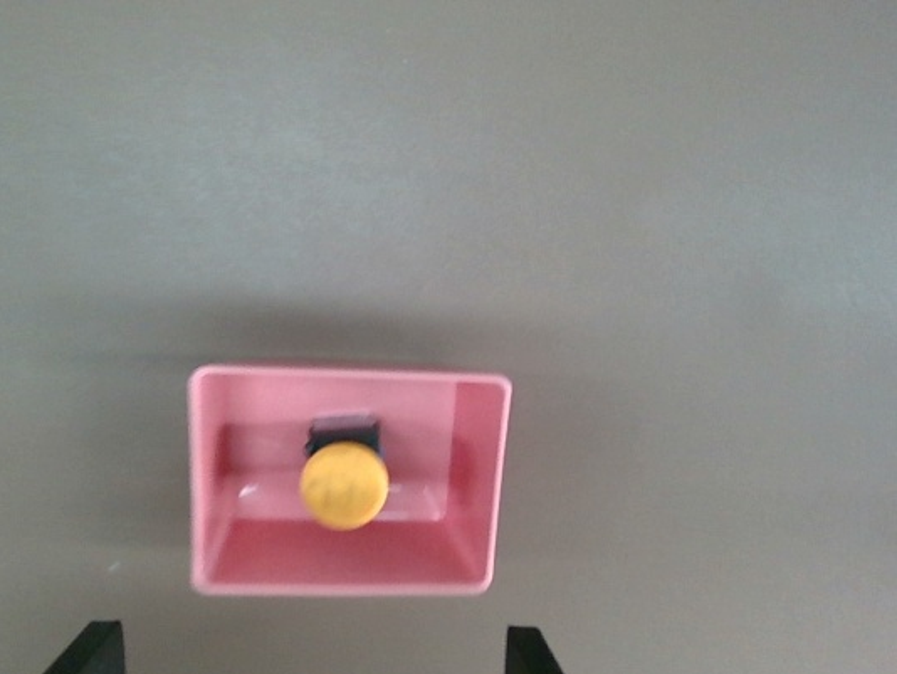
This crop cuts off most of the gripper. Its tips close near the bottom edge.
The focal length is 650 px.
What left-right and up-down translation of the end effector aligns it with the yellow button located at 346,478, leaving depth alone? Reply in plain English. 0.005 meters right and 0.014 meters up, roughly.
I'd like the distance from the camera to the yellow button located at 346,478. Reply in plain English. Around 0.287 meters.
